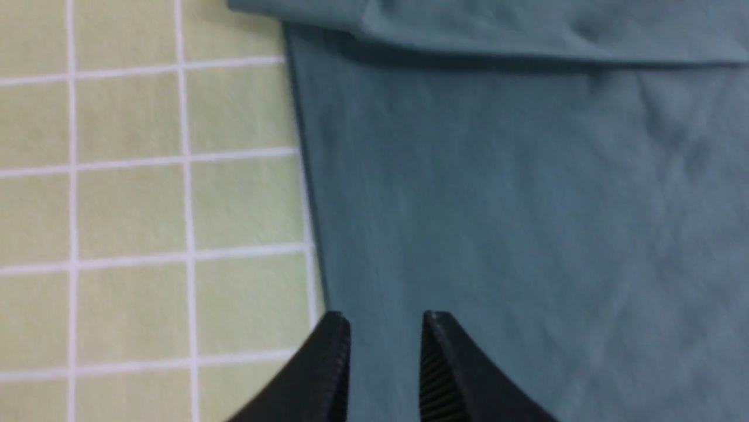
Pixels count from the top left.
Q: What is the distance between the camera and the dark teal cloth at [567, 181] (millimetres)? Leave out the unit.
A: 214
